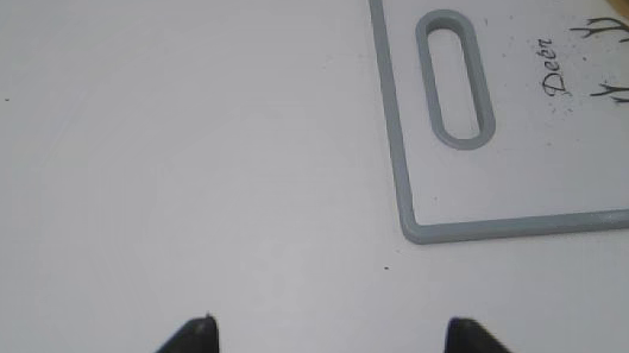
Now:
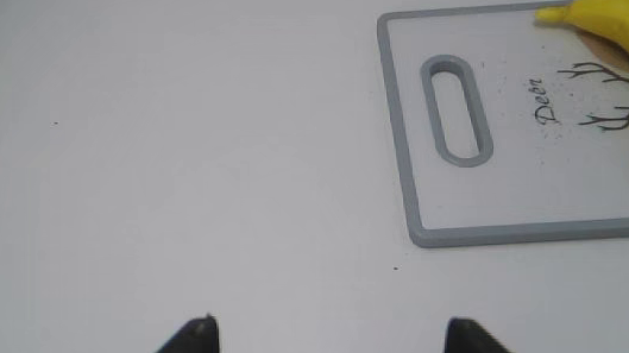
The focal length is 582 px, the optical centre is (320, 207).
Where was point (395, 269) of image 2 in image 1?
[388, 267]
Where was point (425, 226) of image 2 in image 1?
[418, 221]
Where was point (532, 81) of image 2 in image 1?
[540, 42]
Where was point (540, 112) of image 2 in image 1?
[548, 81]
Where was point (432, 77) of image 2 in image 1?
[428, 36]
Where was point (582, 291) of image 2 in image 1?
[585, 292]
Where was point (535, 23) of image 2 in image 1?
out of view
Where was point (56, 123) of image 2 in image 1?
[8, 97]
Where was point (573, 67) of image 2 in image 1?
[588, 23]
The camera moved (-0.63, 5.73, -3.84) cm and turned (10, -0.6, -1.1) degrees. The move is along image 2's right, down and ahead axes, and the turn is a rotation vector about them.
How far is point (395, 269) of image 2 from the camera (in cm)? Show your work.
Same point in image 1: (388, 267)
Lens distortion: small
With the camera's turn undone = (388, 267) rotated by (-10, 0.6, 1.1) degrees = (394, 374)
Shift in y = 374 - 269 = 105 px
Pixels from centre = 374 - 207 = 167 px
Depth = (focal length × move down - pixels from centre × move ahead) / shift = (582 × 5.73 - 167 × (-3.84)) / 105 = (3334.86 - (-641.28)) / 105 = 3976.14 / 105 = 37.9 cm
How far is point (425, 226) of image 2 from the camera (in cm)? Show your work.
Same point in image 1: (418, 221)
Lens distortion: small
With the camera's turn undone = (418, 221) rotated by (-10, 0.6, 1.1) degrees = (425, 326)
Shift in y = 326 - 226 = 100 px
Pixels from centre = 326 - 207 = 119 px
Depth = (focal length × move down - pixels from centre × move ahead) / shift = (582 × 5.73 - 119 × (-3.84)) / 100 = (3334.86 - (-456.96)) / 100 = 3791.82 / 100 = 37.9 cm
